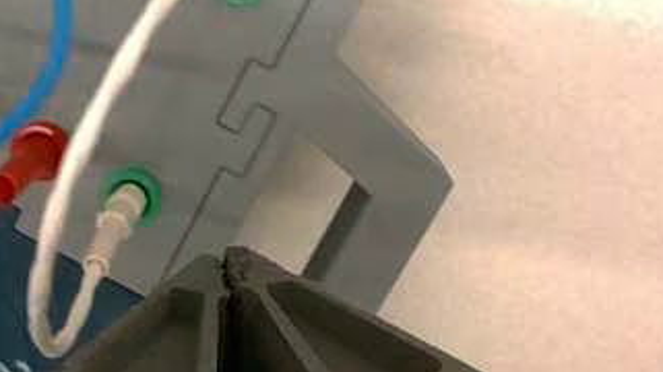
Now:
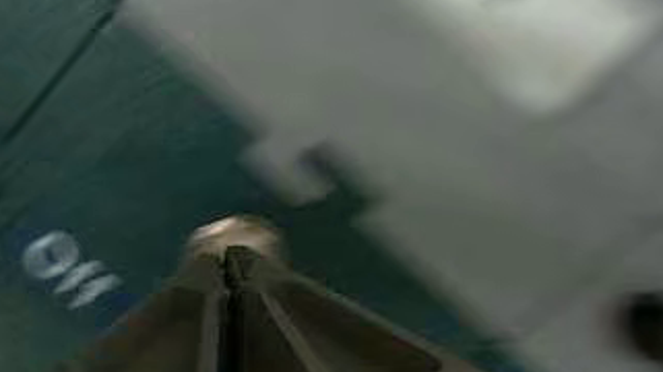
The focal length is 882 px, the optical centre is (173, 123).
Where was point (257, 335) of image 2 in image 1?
on the gripper
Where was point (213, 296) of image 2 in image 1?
on the gripper
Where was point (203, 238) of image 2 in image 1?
out of view
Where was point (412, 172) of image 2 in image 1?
out of view
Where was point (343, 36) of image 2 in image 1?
out of view
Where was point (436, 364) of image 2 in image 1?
on the gripper
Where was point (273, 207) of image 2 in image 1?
out of view
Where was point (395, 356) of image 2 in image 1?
on the gripper
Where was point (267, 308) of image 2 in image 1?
on the gripper
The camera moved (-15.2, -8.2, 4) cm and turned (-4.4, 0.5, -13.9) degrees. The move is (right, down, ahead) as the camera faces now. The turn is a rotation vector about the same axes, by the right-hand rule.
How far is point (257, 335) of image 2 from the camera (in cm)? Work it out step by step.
Match in image 1: it moves with the camera, so can't triangulate
Depth by eye ≈ 11.4 cm
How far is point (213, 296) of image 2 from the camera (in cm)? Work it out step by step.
Match in image 1: it moves with the camera, so can't triangulate
Depth by eye ≈ 11.5 cm
